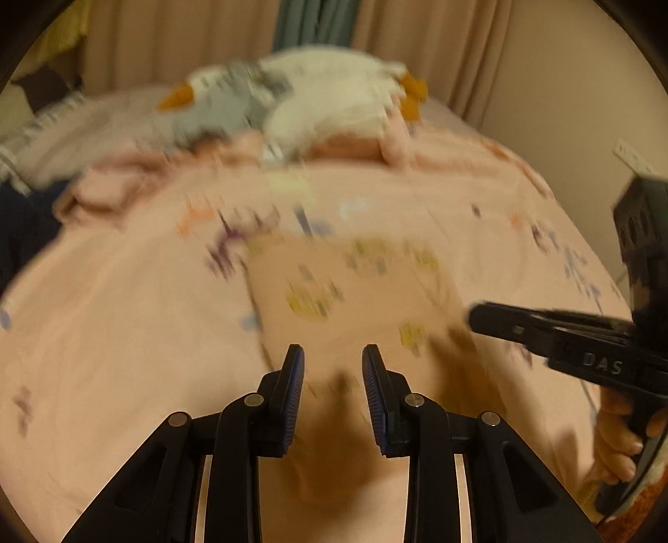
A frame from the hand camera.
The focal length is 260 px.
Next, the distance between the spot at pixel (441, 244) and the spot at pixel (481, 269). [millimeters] 67
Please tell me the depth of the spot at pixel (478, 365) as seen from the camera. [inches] 7.4
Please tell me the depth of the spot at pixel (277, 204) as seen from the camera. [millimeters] 339
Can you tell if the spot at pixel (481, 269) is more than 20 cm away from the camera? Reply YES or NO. YES.
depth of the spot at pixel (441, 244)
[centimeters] 33.6
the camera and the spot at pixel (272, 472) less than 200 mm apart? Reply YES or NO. YES.
